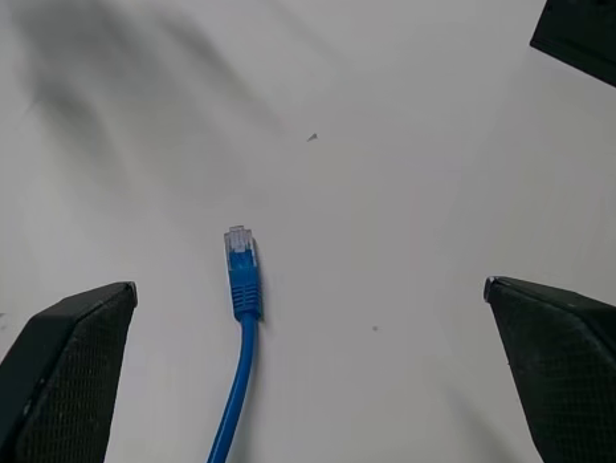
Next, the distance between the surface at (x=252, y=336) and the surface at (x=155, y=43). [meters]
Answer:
0.209 m
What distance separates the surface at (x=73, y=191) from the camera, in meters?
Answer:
0.235 m
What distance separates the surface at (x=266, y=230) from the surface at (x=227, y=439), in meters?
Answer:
0.092 m
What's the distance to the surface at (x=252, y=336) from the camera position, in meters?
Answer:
0.180 m
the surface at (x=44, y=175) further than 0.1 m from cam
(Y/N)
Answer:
Y
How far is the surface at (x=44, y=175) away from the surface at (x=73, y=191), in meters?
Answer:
0.020 m
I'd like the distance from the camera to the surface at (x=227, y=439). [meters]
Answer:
0.152 m
